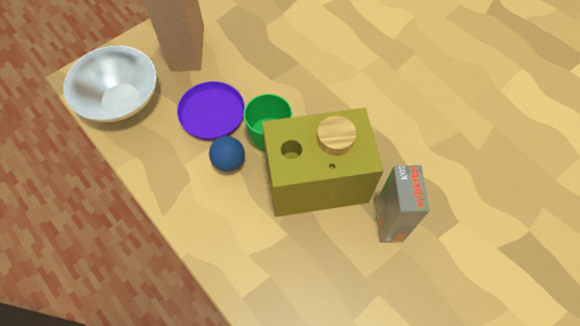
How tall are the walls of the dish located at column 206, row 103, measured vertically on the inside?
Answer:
Approx. 0.4 inches.
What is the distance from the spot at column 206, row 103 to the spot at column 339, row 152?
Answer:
Approx. 8.1 inches.
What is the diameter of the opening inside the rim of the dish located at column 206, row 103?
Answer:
Approx. 3.1 inches.
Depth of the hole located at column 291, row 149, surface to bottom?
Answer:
Approx. 1.0 inches.
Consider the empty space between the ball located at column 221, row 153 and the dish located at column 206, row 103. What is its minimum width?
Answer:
Approx. 0.4 inches.
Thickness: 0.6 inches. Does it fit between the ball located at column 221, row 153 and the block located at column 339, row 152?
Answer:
Yes.
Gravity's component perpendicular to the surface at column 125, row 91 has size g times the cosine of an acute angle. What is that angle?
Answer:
Approx. 0°.
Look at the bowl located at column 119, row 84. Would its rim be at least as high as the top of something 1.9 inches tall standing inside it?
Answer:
No.
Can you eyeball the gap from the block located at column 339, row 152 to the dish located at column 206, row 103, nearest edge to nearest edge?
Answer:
Approx. 2.0 inches.
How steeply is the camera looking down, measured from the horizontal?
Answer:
Approx. 62°.
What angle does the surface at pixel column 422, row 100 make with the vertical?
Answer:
Approx. 90°.
